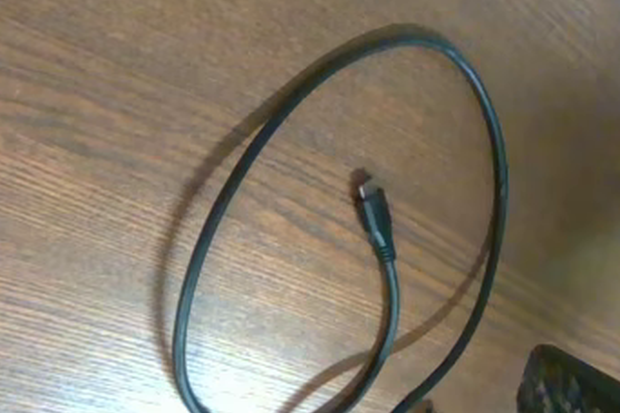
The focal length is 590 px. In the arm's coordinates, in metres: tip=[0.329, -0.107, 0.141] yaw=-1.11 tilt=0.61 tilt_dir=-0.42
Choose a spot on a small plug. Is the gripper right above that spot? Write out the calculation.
Small plug: pixel (370, 196)
Spot straight below the gripper: (59, 221)
Offset right in the picture: about 0.150 m
Offset up in the picture: about 0.003 m
Picture right, in the arm's axes = (cos(yaw), sin(yaw)) = (cos(-1.11), sin(-1.11)) = (0.445, -0.896)
Picture up, in the arm's axes = (-sin(yaw), cos(yaw)) = (0.896, 0.445)
Move = offset right * picture right + offset up * picture up = 0.150 * (0.445, -0.896) + 0.003 * (0.896, 0.445) = (0.069, -0.133) m
Target = tip + move = (0.329, -0.107) + (0.069, -0.133) = (0.398, -0.240) m
Distance to move = sqrt(0.069^2 + (-0.133)^2) = 0.150 m
Lined up (within 0.02 m)? 0.150 >= 0.02, so no
